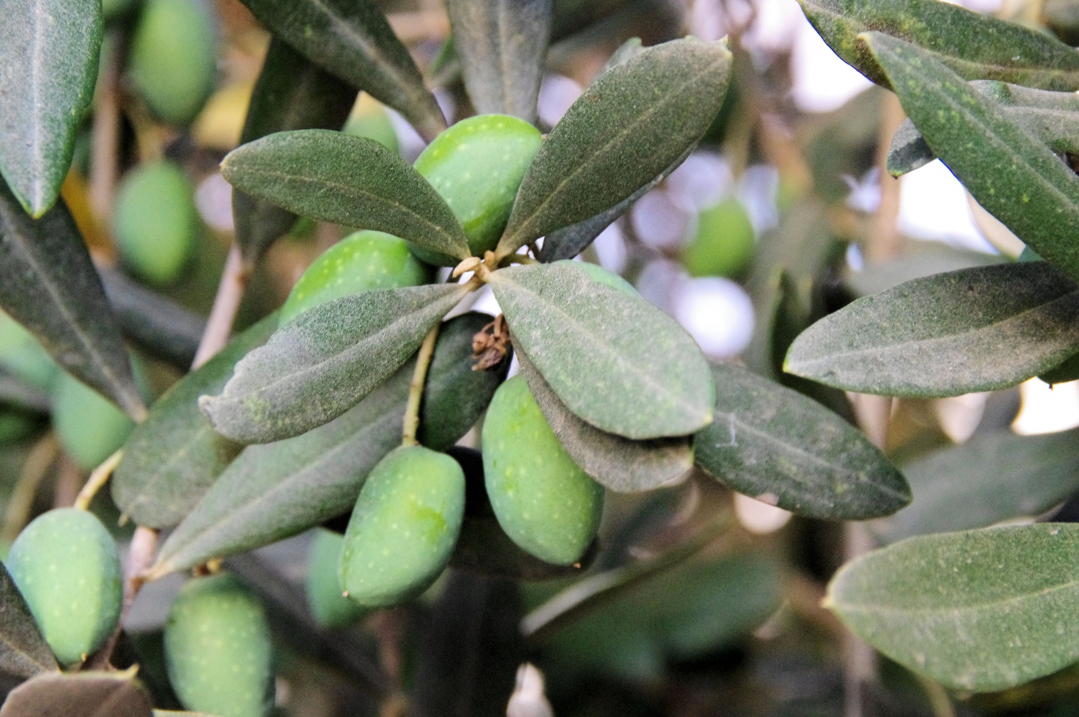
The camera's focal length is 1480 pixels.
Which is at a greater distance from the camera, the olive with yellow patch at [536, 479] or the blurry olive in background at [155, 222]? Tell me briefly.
Probably the blurry olive in background.
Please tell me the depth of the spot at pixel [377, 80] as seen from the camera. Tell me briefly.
Looks like 0.20 m.
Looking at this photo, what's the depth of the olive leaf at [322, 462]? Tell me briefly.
It's about 0.19 m away.
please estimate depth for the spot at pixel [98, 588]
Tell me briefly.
It's 0.18 m away.
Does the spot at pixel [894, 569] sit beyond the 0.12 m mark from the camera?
Yes.
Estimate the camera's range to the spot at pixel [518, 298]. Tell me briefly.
It's 0.17 m away.
